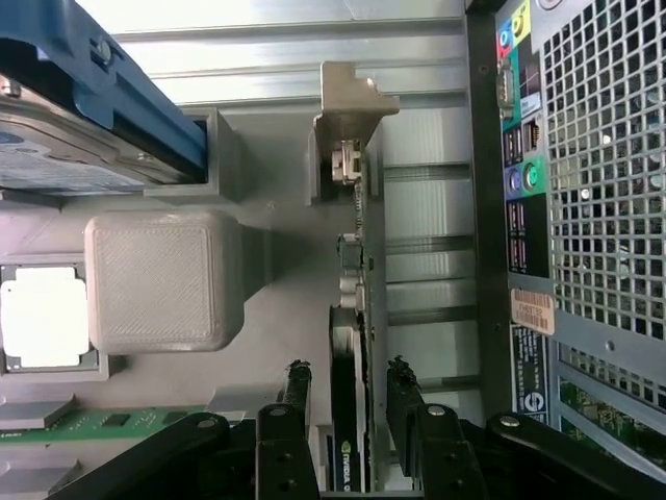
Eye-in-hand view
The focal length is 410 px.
- Camera-wise, the surface at 147,91 or the surface at 354,51, which is closer?
= surface at 147,91
- Let me know whether the surface at 70,279 is farther from the camera than 150 millimetres. (yes/no)
= Yes
- Looking at this photo, what's the depth of the surface at 263,72 in mm? Digits only.
= 222
- what depth is the surface at 559,388 at
In mm, please. Digits only.
= 208
- What is the distance between the surface at 388,79 and the surface at 559,388, measured point to point in mm? Digits only.
= 186
- How far away does the surface at 442,150 sit from the point where this was shot in mm? Digits only.
= 226
